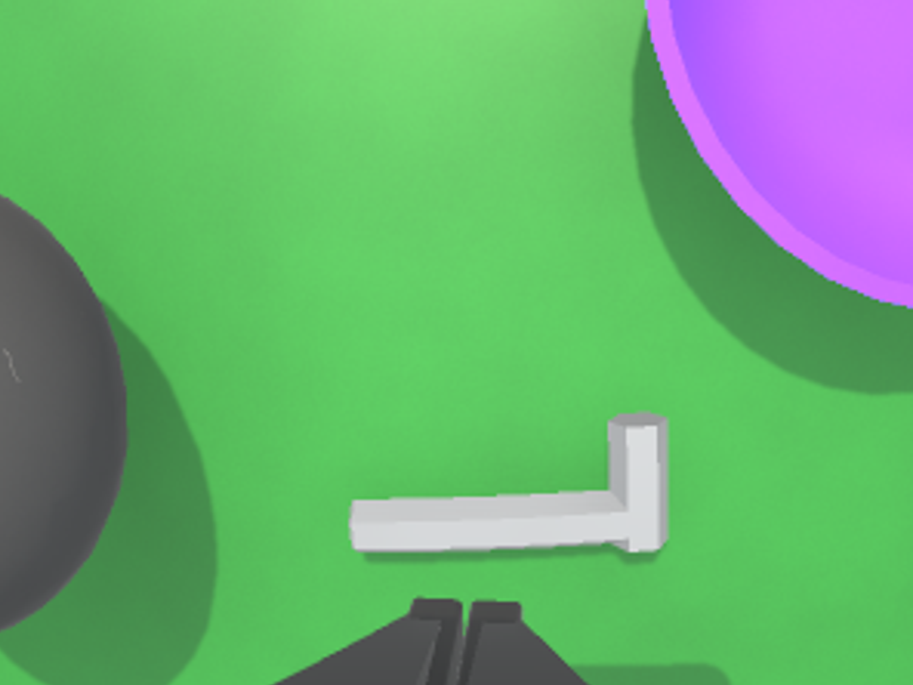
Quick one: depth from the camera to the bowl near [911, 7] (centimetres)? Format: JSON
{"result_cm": 12.6}

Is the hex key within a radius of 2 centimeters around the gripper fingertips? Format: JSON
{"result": false}

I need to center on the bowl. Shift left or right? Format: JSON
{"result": "right"}

